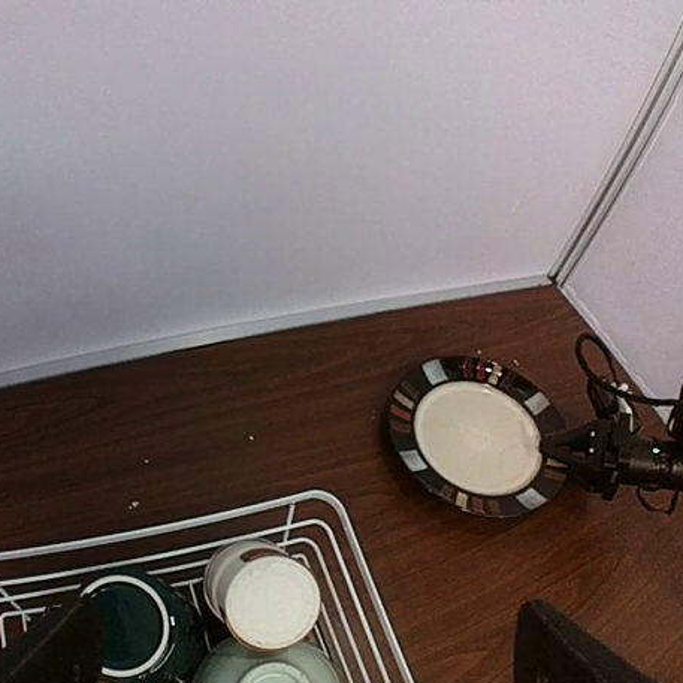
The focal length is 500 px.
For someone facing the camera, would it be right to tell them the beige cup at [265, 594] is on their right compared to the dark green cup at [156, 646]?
no
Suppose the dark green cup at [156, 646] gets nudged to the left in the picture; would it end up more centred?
no
